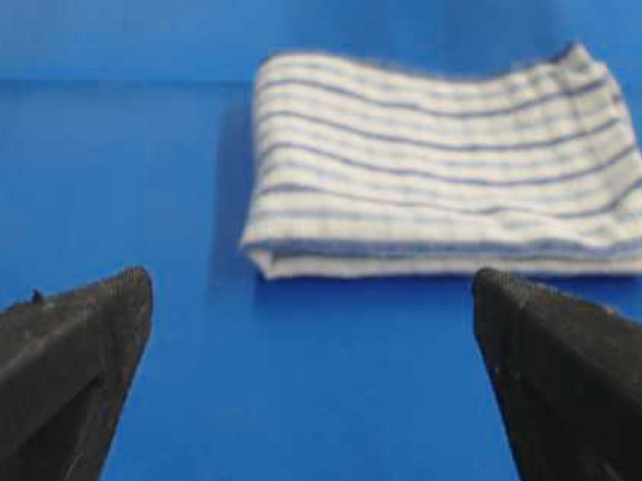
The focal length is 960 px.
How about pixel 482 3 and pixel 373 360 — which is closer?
pixel 373 360

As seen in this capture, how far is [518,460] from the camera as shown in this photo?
0.463 feet

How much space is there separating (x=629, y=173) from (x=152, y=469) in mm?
245

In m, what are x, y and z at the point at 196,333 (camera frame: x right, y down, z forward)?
(-0.050, 0.037, 0.383)

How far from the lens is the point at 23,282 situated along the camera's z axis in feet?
1.318

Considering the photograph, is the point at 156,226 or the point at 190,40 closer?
the point at 156,226

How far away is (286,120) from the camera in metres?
0.441

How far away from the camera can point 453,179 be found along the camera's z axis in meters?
0.443

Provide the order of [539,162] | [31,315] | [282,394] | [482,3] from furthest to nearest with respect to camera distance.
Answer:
[482,3]
[539,162]
[282,394]
[31,315]

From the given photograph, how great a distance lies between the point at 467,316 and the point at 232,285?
9.8 cm

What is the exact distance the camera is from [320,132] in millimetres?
443

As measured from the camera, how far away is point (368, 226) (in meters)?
0.399

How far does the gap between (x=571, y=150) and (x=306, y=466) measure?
0.697 feet

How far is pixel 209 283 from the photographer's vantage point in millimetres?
404

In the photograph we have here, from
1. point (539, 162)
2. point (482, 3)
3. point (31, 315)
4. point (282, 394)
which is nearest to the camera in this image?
point (31, 315)

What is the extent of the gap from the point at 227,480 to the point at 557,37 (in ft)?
1.134

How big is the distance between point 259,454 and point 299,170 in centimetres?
12.9

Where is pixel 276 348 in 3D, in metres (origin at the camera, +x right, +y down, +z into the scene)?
(-0.018, 0.043, 0.379)

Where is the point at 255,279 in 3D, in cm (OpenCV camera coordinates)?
(-2.8, 1.6, 40.7)

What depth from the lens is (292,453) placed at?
1.128 feet

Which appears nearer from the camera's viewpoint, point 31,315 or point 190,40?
point 31,315

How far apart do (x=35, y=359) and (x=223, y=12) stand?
1.581 feet

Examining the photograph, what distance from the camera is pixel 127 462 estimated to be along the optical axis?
0.338 m
